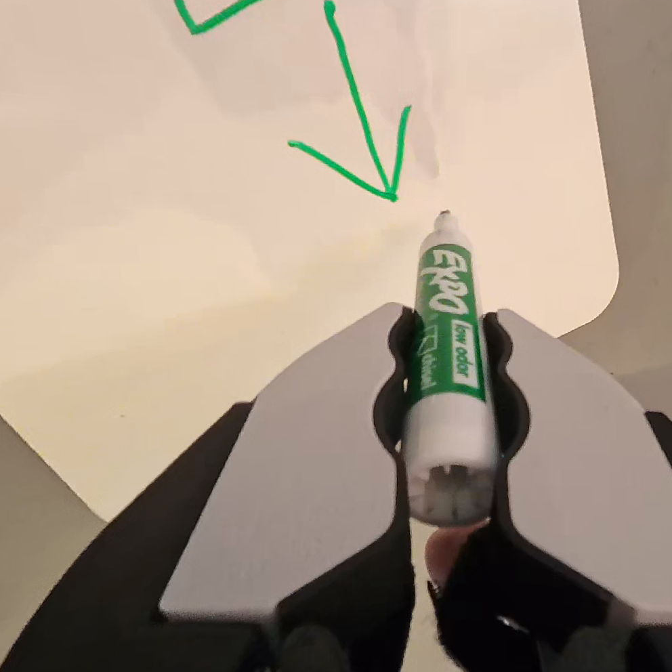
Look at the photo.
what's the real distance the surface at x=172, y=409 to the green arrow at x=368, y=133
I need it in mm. 119 mm
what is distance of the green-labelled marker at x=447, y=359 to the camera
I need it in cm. 10.3 cm
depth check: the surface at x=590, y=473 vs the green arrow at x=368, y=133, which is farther the green arrow at x=368, y=133
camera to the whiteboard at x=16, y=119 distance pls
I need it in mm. 171 mm
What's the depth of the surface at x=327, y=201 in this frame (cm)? 19.1 cm
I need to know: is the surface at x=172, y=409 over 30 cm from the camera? nope
